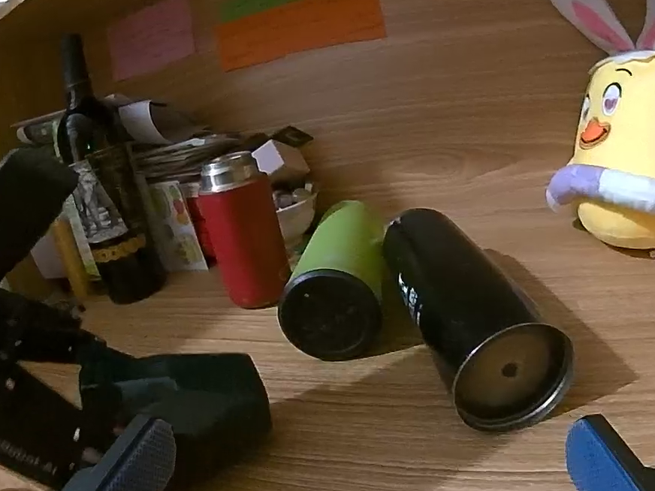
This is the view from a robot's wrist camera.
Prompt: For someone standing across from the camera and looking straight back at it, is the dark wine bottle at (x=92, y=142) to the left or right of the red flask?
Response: right

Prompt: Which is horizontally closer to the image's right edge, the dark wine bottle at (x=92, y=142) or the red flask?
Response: the red flask

